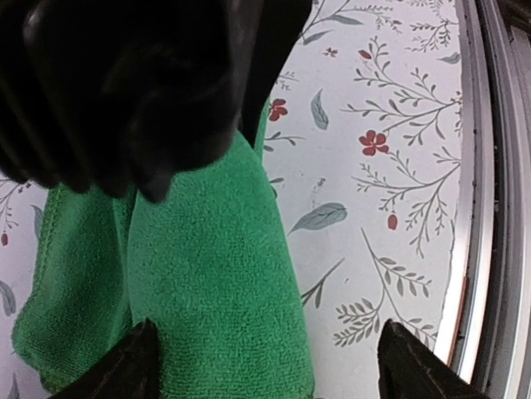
The green towel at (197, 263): how far in front of the fingers, along the direction the hand points?
16 mm
The green towel: left or right of the hand?
left
My camera shows the green towel; should I move up or down in this frame to point straight at it?
up
